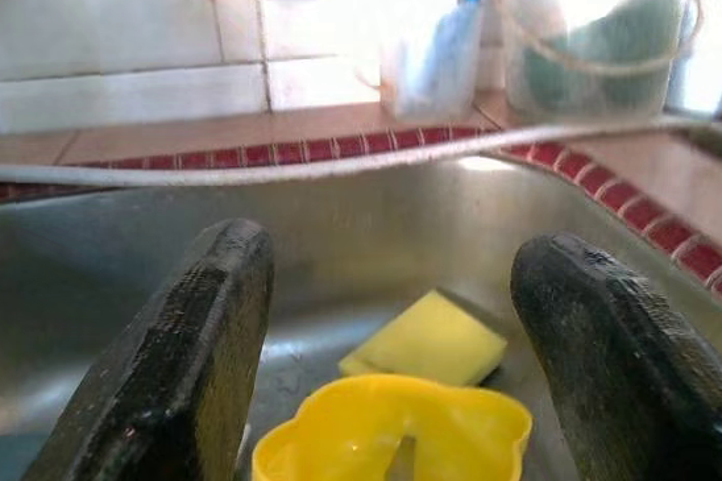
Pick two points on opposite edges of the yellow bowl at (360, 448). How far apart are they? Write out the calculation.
True size ≈ 12.6 cm
Edges: (254, 448), (525, 448)
Size in the image = 525 - 254 = 271 px
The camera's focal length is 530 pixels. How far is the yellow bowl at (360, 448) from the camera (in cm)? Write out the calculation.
Distance from the camera = focal length × true size / size in the image = 530 × 12.6 / 271 = 24.6 cm
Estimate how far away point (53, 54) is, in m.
0.344
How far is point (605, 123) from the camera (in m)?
0.327
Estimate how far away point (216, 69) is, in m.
0.372
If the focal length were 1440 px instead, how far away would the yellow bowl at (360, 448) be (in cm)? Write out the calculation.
Distance from the camera = focal length × true size / size in the image = 1440 × 12.6 / 271 = 67.0 cm
